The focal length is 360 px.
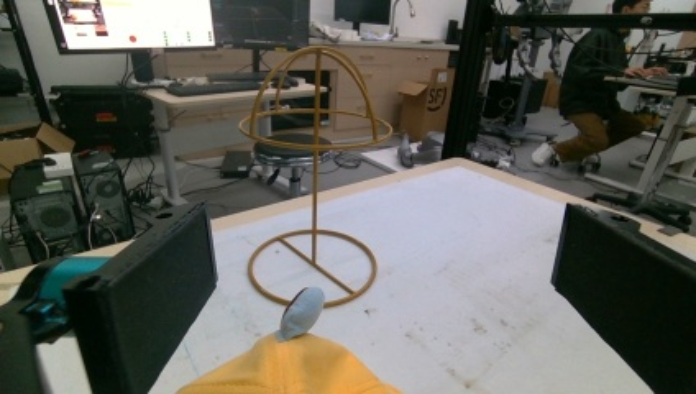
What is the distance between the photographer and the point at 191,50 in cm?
153.4

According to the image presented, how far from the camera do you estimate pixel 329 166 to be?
2548mm

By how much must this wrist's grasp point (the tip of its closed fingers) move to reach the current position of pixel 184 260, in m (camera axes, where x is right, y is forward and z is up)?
(-0.044, -0.039, -0.006)

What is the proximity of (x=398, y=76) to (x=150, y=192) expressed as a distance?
7.346 feet

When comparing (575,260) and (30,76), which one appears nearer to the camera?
(575,260)

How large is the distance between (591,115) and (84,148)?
3.504m

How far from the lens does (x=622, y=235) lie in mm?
72

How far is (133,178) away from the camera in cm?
216.9

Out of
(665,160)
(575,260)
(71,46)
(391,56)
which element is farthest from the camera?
(391,56)

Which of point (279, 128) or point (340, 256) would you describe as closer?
point (340, 256)

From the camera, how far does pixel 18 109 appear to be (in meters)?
2.377

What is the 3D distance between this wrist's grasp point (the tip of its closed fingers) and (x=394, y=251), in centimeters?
38.7

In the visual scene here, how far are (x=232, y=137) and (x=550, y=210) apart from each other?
1706mm

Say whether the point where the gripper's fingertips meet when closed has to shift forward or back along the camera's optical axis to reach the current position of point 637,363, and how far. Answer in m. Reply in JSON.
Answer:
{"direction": "back", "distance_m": 0.045}

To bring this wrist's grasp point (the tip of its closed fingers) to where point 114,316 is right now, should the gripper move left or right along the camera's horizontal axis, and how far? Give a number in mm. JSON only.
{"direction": "left", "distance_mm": 45}

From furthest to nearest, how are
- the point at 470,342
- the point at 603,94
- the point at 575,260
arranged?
the point at 603,94
the point at 470,342
the point at 575,260

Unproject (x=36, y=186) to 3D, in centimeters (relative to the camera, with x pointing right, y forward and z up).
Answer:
(-108.8, 123.5, 3.7)

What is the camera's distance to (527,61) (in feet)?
11.974

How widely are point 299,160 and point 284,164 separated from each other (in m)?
0.058

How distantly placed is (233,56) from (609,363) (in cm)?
238.3

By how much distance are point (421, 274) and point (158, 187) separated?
1921 millimetres

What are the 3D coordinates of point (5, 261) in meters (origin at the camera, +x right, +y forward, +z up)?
(-1.223, 1.265, -0.232)

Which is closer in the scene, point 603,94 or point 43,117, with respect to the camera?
point 43,117

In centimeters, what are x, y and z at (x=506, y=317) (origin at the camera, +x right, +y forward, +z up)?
(17.1, 38.4, -13.1)

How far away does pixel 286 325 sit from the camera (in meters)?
0.193

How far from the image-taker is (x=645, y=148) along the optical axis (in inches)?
139.01

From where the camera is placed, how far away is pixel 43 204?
1206 mm
